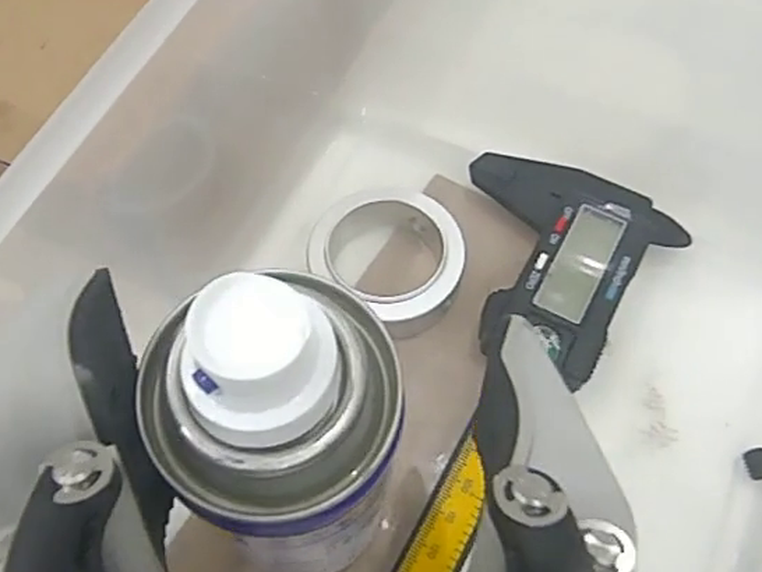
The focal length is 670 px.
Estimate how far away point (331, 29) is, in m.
0.21
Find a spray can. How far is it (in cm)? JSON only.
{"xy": [268, 401], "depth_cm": 9.6}
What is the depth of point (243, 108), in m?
0.19
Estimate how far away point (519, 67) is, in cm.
20.9
